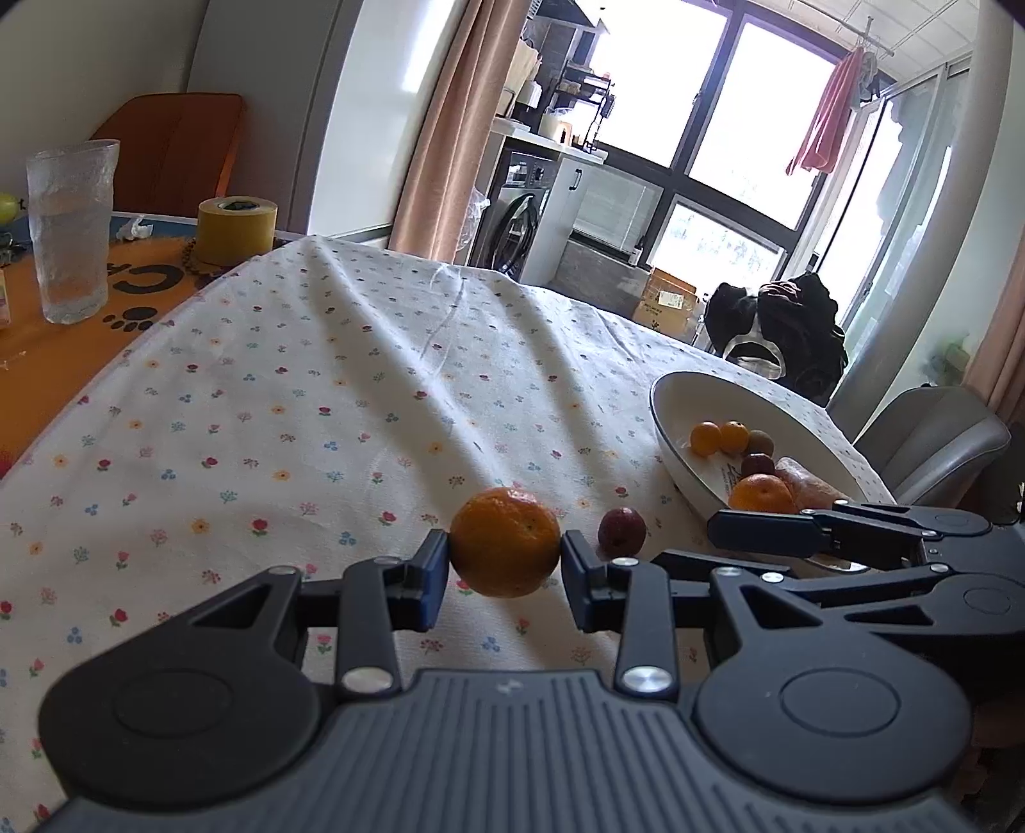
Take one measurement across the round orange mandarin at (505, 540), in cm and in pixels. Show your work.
Actual size: about 3.7 cm
Endpoints: (505, 487), (505, 598)
Apparent size = 598 - 487 = 111 px
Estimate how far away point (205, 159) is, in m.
0.69
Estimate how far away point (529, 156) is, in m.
1.61
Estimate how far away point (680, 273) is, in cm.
265.0
